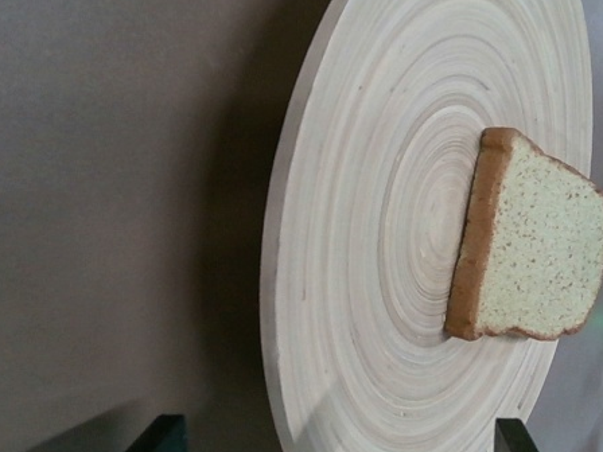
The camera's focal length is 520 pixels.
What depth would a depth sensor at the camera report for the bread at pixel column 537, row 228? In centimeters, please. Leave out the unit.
30.6
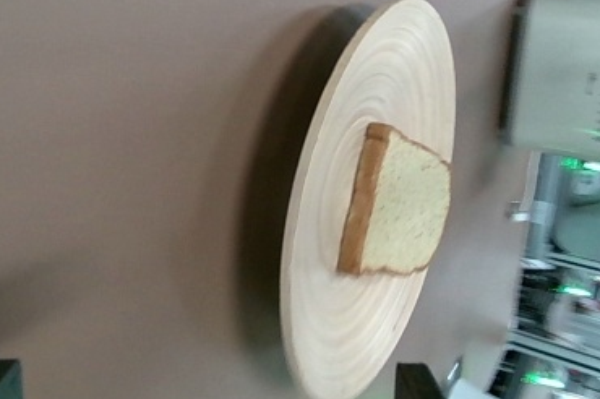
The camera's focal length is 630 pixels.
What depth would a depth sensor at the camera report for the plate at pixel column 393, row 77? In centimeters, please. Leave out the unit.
43.6
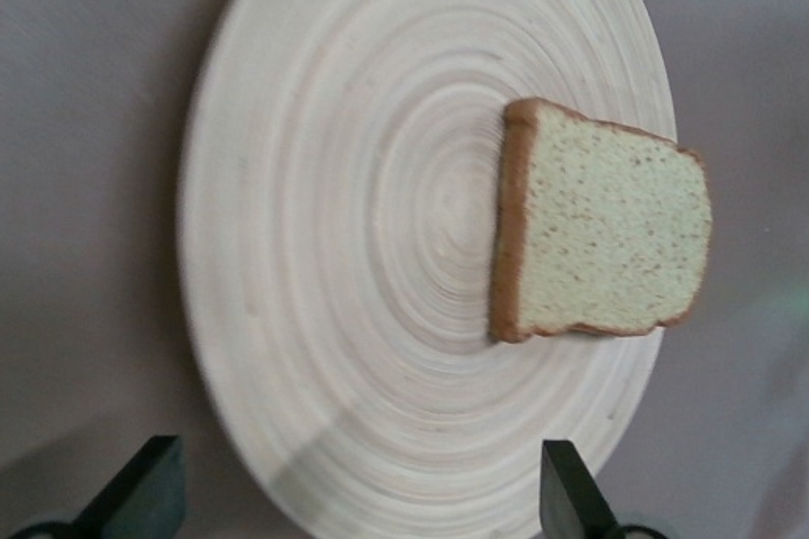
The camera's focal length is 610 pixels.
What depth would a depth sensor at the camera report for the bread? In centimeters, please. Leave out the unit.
30.7
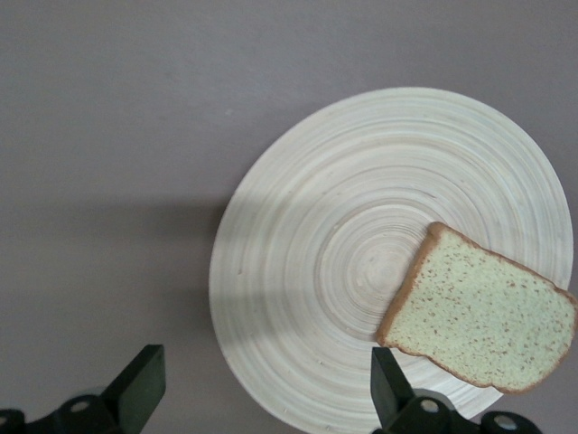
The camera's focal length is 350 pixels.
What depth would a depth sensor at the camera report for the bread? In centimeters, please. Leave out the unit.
28.8
